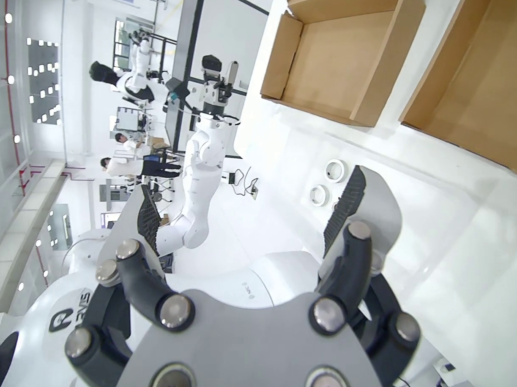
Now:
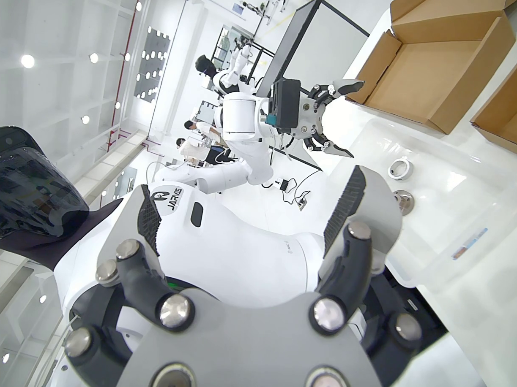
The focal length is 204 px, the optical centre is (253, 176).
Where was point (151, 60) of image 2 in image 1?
[42, 75]
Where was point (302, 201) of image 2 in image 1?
[254, 190]
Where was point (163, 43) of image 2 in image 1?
[50, 52]
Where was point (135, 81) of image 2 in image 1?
[30, 104]
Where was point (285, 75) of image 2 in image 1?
[193, 75]
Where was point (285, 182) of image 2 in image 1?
[232, 174]
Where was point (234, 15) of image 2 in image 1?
[125, 5]
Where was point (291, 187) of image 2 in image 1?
[239, 178]
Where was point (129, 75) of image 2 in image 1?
[20, 100]
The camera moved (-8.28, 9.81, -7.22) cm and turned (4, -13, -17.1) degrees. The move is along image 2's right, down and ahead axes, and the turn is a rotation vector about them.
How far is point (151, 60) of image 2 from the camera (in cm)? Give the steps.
Match in image 1: (42, 75)
Lens distortion: too large to triangulate
Estimated depth ≈ 553.2 cm
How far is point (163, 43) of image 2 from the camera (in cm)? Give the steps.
Match in image 1: (50, 52)
Lens distortion: too large to triangulate
Estimated depth ≈ 538.7 cm
